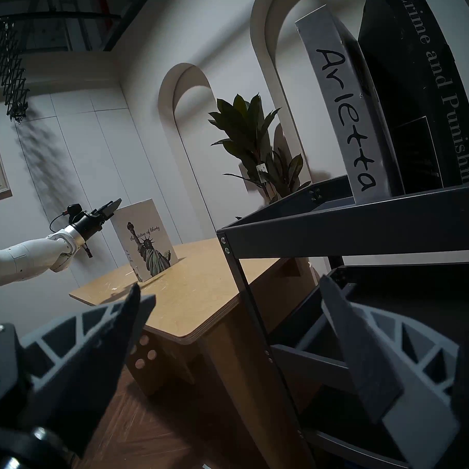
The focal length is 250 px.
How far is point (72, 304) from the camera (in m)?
2.080
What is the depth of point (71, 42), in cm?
323.0
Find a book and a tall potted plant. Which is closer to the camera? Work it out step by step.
Book: at (143, 237), depth ≈ 90.7 cm
Tall potted plant: at (242, 119), depth ≈ 160.1 cm
Depths: 90.7 < 160.1
Closer: book
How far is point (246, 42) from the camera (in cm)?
164.0
